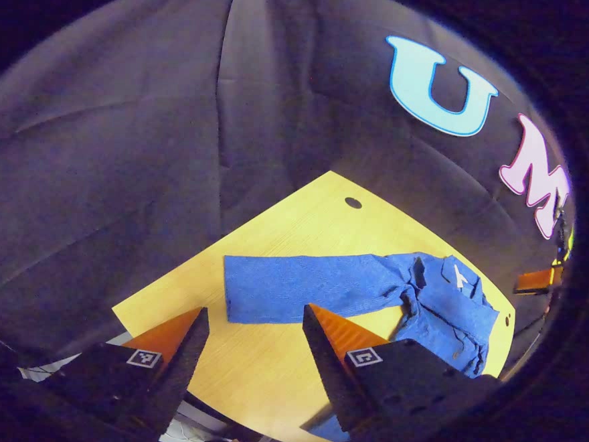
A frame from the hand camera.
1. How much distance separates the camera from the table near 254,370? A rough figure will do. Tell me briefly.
Looks like 22cm.
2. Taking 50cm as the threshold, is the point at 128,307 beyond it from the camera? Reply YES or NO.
NO
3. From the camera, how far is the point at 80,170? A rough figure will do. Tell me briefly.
The depth is 28cm.
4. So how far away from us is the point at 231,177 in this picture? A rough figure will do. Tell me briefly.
I'd say 68cm.
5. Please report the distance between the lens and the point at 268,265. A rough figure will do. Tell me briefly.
The point at 268,265 sits about 36cm away.
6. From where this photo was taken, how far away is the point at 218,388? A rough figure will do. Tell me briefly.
Approximately 18cm.
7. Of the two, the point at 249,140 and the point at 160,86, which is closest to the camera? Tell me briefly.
Should be the point at 160,86.
